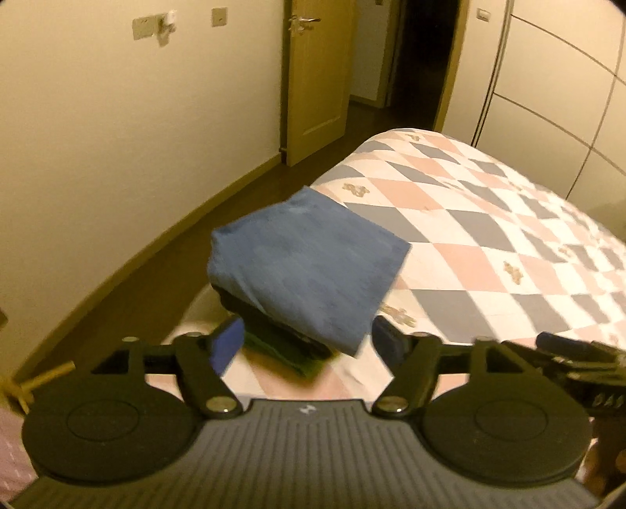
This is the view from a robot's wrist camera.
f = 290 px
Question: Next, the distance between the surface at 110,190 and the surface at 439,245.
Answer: ~125.3 cm

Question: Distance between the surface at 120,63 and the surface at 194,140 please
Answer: ~60.0 cm

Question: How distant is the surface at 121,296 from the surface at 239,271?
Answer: ~114.6 cm

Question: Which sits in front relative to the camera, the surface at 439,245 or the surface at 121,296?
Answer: the surface at 439,245

